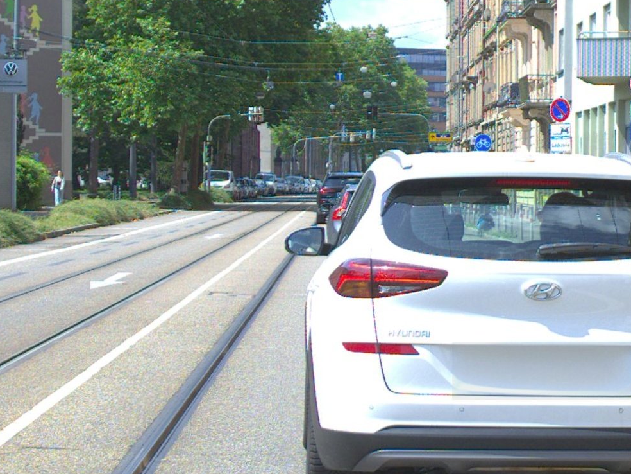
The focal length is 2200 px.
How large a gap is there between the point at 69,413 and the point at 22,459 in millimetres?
2298

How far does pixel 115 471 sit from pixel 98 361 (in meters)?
6.58

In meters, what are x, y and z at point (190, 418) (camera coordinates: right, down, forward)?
(-0.80, 1.16, 14.16)

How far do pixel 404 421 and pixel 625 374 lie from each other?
87cm

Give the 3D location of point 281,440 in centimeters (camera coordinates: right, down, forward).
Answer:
(-20, 120, 1306)

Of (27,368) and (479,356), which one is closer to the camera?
(479,356)

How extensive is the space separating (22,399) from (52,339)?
5.35 m

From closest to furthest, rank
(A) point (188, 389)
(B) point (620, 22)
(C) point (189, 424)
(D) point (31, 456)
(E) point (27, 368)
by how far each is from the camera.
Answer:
1. (D) point (31, 456)
2. (C) point (189, 424)
3. (A) point (188, 389)
4. (E) point (27, 368)
5. (B) point (620, 22)

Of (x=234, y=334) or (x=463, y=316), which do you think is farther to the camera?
(x=234, y=334)

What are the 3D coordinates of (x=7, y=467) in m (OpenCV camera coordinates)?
(-1.61, 1.20, 11.61)

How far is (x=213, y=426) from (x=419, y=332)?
5.57m

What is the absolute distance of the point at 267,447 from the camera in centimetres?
1281

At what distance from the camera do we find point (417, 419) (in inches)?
331

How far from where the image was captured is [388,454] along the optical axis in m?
8.43

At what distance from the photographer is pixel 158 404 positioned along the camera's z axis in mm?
14965

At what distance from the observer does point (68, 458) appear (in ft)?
39.5

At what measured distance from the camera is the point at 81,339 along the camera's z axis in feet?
67.0

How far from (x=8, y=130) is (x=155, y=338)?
2382 inches

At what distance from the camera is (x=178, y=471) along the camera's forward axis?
38.1ft

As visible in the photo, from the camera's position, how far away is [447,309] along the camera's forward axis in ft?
27.5

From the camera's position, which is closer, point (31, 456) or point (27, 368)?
point (31, 456)

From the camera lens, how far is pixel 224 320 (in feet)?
77.9

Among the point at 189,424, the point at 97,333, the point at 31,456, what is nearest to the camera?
the point at 31,456
